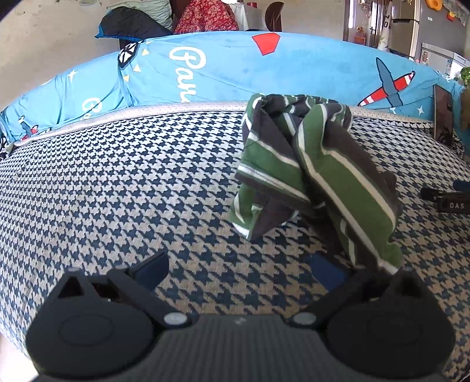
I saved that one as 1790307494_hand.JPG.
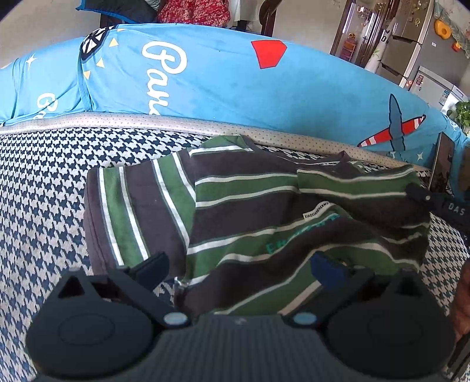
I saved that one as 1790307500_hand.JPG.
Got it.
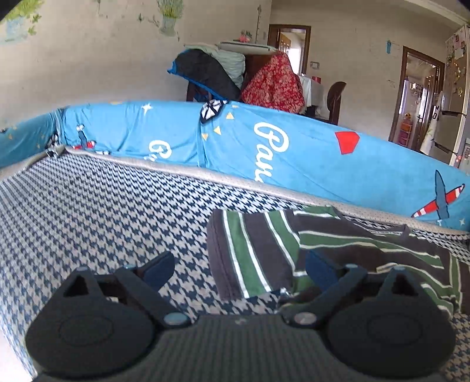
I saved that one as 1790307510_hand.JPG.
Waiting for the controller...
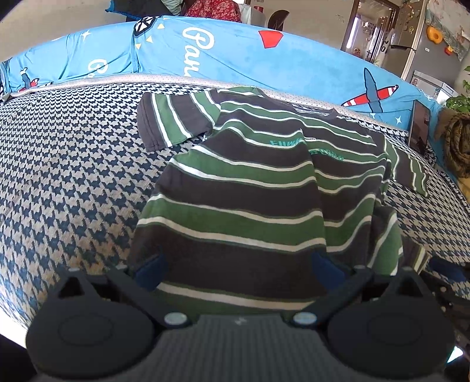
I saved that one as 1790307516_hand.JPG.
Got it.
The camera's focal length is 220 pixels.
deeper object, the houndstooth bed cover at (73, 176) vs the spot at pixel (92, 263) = The houndstooth bed cover at (73, 176).
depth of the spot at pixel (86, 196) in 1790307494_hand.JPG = 27.5 cm.
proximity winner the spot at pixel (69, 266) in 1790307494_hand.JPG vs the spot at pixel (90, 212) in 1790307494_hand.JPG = The spot at pixel (69, 266) in 1790307494_hand.JPG.
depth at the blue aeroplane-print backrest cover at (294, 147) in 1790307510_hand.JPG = 46.6 cm.
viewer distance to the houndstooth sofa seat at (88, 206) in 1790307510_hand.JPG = 38.2 cm.
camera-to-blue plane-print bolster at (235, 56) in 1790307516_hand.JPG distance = 43.8 cm.
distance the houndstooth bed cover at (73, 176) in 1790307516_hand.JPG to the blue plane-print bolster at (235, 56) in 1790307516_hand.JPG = 43.5 cm.
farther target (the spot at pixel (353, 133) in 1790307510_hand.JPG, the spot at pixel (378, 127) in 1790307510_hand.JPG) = The spot at pixel (378, 127) in 1790307510_hand.JPG.
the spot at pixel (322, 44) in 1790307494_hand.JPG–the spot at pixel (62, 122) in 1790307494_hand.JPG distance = 70.9 cm.
